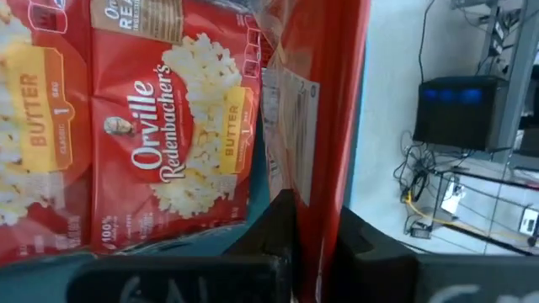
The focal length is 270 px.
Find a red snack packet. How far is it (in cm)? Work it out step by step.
Position in the image: (177, 47)
Edge pixels: (94, 126), (255, 126)
Span in the image = 255 - 94 = 161 px
Physical span ≈ 10.0 cm
Depth = focal length × physical span / span in the image = 270 × 10.0 / 161 = 16.8 cm
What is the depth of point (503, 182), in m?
2.364
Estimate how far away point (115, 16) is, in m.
0.139
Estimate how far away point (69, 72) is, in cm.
13.5
